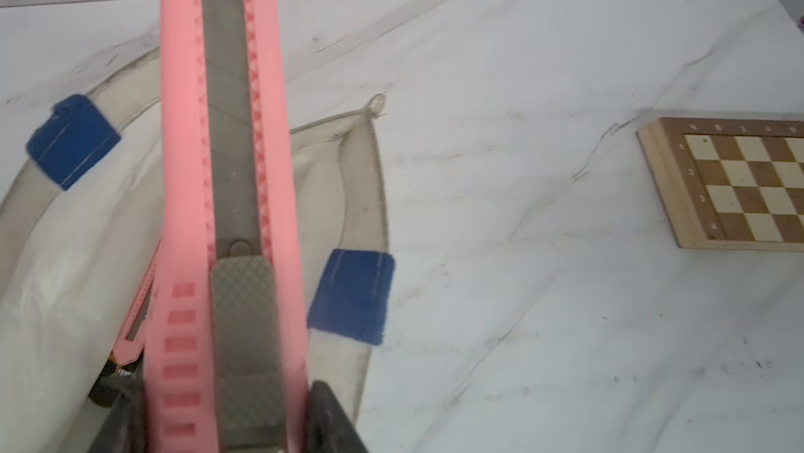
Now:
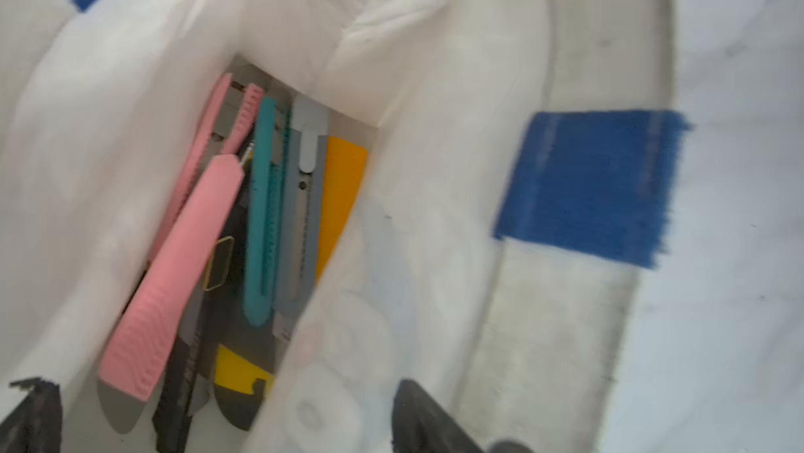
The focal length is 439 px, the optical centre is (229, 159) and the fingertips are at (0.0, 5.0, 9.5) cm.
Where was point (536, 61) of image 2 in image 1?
[339, 216]
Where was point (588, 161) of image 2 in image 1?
[351, 281]
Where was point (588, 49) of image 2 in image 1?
[359, 212]
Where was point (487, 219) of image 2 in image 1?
[303, 315]
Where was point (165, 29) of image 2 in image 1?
[119, 189]
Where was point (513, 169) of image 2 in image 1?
[319, 284]
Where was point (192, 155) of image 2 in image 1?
[146, 264]
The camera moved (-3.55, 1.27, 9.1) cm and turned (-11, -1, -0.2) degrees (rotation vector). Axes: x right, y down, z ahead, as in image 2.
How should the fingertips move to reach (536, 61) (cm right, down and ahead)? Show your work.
Same point in image 1: (339, 216)
Lens distortion: small
Without the rotation = (339, 216) rotated by (11, 1, 0.2) degrees = (346, 132)
Disparity in x = 346 - 536 = -190 px
Pixels from centre = 346 - 229 = 117 px
Depth = (focal length · move right - pixels from centre · move ahead) / disparity = (439 · (-3.55) - 117 · 9.1) / (-190) = (-1558.45 - 1064.7) / (-190) = -2623.15 / (-190) = 13.8 cm
Right of the camera ≈ 9.7 cm
Down from the camera ≈ -2.9 cm
From the fingertips = (right, down, depth) - fingertips = (9.7, -2.9, 13.8) - (0.0, 5.0, 9.5) = (9.7, -7.9, 4.3) cm
Would the fingertips close on that exact spot? no
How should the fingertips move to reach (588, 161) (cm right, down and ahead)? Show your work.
Same point in image 1: (351, 281)
Lens distortion: small
Without the rotation = (351, 281) rotated by (11, 1, 0.2) degrees = (355, 195)
Disparity in x = 355 - 588 = -233 px
Pixels from centre = 355 - 229 = 126 px
Depth = (focal length · move right - pixels from centre · move ahead) / disparity = (439 · (-3.55) - 126 · 9.1) / (-233) = (-1558.45 - 1146.6) / (-233) = -2705.05 / (-233) = 11.6 cm
Right of the camera = (x - centre x) · depth / focal length = (588 - 229) · 11.6 / 439 = 9.5 cm
Down from the camera = (y - centre y) · depth / focal length = (161 - 159) · 11.6 / 439 = 0.1 cm
From the fingertips = (right, down, depth) - fingertips = (9.5, 0.1, 11.6) - (0.0, 5.0, 9.5) = (9.5, -4.9, 2.1) cm
Would the fingertips close on that exact spot? no
